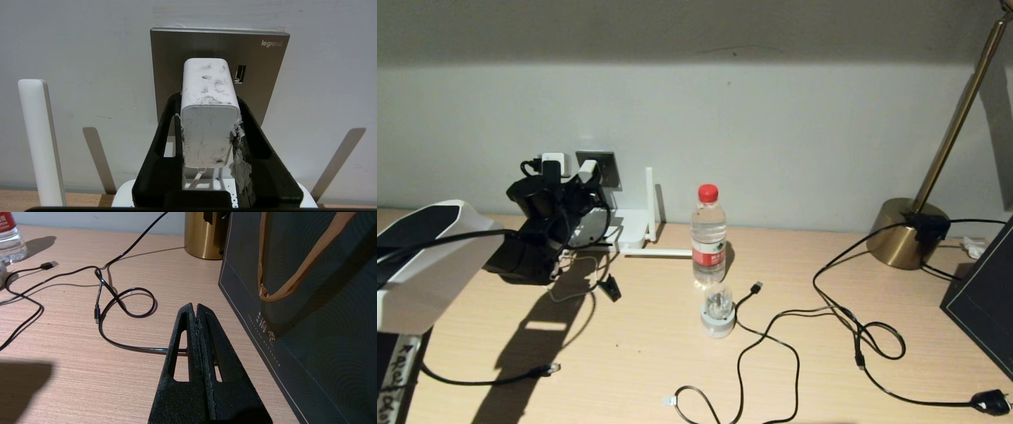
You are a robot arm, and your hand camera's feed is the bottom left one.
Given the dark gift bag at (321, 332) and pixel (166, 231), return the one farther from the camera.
Pixel (166, 231)
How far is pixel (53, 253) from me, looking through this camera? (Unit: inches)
Around 19.0 inches
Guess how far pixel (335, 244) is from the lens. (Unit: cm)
Around 17.5 centimetres
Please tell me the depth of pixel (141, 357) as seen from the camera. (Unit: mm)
Around 292 millimetres
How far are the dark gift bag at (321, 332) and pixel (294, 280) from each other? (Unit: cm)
Around 5.7 centimetres
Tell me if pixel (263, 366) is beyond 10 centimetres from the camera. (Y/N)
Y
